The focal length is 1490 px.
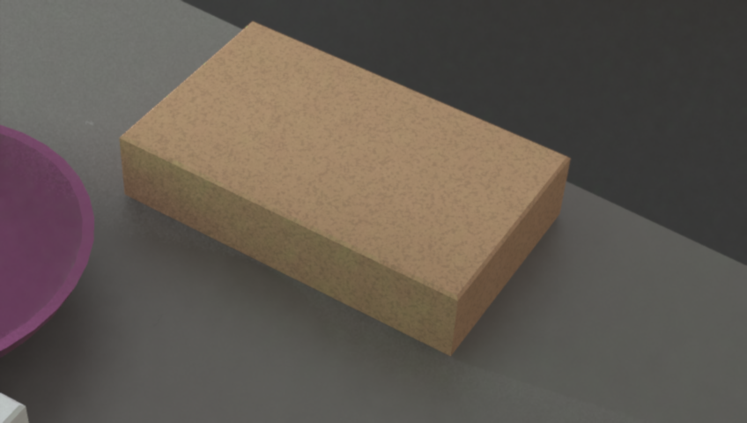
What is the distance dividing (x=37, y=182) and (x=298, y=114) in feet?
0.239

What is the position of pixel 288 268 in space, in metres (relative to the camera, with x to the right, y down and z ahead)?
(-0.023, 0.015, 0.395)

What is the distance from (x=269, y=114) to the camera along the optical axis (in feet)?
1.344

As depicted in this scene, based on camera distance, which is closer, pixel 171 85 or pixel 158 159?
pixel 158 159

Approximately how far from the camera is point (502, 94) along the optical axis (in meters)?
1.918

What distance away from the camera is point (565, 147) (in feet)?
6.071

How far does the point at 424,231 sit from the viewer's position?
1.247 feet

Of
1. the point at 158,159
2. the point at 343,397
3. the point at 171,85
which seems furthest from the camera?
the point at 171,85

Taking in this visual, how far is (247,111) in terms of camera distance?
41.0 cm

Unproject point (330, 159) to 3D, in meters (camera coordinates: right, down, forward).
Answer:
(-0.011, -0.014, 0.398)

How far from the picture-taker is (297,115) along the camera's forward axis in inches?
16.13

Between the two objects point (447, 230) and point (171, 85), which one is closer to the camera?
point (447, 230)

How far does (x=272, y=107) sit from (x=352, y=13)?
1.631m

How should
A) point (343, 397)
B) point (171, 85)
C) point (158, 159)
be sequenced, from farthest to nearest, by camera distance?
point (171, 85)
point (158, 159)
point (343, 397)

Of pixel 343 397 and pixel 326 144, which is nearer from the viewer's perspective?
pixel 343 397

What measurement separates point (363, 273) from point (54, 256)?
0.080 m

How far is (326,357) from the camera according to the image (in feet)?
1.242

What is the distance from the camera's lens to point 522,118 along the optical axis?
1.886 meters

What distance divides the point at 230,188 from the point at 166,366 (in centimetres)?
5.0

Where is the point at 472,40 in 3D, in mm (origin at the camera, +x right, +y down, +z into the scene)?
(133, -230, 1996)

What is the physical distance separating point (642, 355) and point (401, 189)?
0.076 meters

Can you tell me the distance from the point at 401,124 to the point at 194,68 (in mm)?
82

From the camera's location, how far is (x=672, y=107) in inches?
75.45
